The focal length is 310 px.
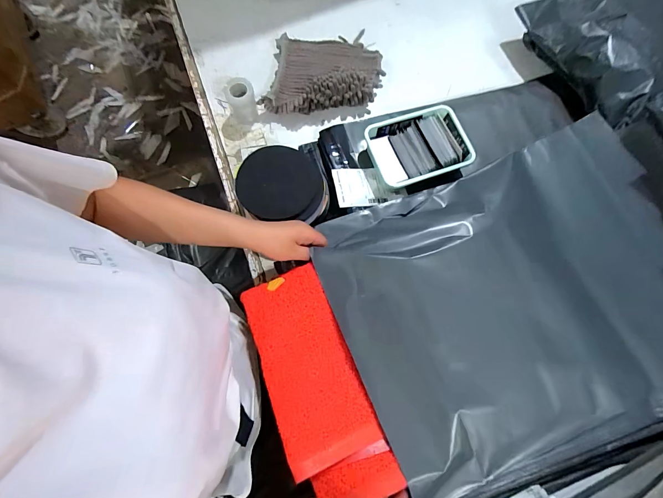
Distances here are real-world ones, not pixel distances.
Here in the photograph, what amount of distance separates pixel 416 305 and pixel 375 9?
0.670 metres

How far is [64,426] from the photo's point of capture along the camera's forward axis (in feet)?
0.601

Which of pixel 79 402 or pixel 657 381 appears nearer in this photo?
pixel 79 402

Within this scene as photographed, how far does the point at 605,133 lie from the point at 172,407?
744 mm

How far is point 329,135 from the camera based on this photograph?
1.950 feet

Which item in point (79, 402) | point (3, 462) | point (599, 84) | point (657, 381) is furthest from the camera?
point (599, 84)

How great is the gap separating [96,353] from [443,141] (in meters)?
0.560

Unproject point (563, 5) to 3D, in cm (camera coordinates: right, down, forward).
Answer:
(47.4, -49.6, 64.0)

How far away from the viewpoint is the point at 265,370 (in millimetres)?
424

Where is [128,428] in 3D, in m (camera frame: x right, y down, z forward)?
(-0.139, 0.122, 0.214)

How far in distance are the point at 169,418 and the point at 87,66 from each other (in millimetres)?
1860

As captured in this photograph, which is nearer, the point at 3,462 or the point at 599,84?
the point at 3,462

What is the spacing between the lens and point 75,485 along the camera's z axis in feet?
0.589

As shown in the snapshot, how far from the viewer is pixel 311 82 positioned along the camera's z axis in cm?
59.0

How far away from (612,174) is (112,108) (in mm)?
1810

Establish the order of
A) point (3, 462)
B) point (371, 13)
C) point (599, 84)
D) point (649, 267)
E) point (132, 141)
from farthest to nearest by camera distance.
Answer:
point (132, 141) → point (371, 13) → point (599, 84) → point (649, 267) → point (3, 462)

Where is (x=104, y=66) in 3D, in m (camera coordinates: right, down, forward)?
(-1.056, -0.849, 1.460)

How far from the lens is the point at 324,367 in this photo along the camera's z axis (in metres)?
0.423

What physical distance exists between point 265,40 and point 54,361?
0.685 meters

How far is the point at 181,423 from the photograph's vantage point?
25.2 cm

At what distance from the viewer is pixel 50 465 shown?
0.567ft

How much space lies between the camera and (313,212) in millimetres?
517
